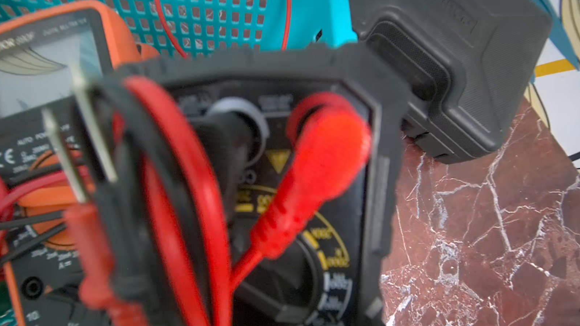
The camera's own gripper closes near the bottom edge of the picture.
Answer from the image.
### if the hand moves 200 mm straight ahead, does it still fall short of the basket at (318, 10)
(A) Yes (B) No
(B)

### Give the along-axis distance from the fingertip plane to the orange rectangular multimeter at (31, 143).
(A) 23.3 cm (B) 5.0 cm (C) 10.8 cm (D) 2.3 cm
(B)

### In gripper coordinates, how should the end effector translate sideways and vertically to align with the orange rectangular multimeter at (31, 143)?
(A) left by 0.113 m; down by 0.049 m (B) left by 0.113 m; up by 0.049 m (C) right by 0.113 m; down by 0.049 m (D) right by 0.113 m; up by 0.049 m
(B)

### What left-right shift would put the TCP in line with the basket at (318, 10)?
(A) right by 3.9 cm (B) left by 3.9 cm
(A)

